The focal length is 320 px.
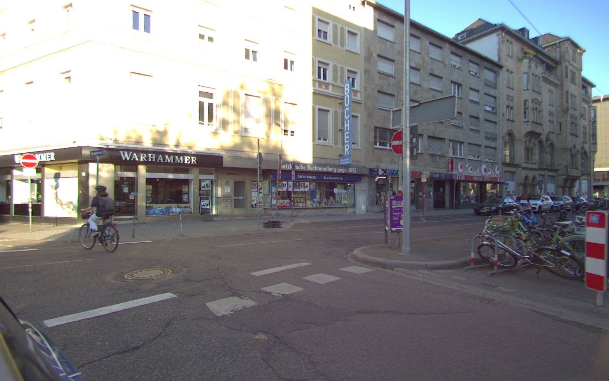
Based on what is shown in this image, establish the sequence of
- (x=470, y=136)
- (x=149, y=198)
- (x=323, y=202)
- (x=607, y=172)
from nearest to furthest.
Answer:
(x=149, y=198) < (x=323, y=202) < (x=470, y=136) < (x=607, y=172)

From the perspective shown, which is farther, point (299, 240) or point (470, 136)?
point (470, 136)

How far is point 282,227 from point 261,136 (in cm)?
699

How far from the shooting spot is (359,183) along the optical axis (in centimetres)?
2454

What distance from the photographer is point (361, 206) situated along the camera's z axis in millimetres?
24147

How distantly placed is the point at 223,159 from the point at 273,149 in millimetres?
3675

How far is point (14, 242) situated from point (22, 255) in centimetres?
444

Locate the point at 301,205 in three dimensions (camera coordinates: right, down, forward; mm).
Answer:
(115, 1132, 22207)

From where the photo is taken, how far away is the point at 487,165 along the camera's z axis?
117 ft

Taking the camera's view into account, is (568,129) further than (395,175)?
Yes

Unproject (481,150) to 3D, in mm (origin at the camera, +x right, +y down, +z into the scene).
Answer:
(20184, -4239, 35060)

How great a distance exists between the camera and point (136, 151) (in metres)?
15.5

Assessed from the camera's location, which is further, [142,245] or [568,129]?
[568,129]

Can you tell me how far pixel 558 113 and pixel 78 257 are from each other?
60764 millimetres

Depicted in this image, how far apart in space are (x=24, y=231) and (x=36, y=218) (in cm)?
260

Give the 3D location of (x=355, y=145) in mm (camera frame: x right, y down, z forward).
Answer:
(4356, -3352, 24787)

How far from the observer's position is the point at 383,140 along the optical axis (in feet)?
94.8

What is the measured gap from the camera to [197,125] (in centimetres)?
1786

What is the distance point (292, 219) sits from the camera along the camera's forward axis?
64.0 feet

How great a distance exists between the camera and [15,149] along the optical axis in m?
17.6

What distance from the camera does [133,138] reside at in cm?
1589

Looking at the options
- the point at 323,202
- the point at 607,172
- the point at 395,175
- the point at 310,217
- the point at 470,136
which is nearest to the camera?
the point at 310,217

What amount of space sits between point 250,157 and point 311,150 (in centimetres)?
471
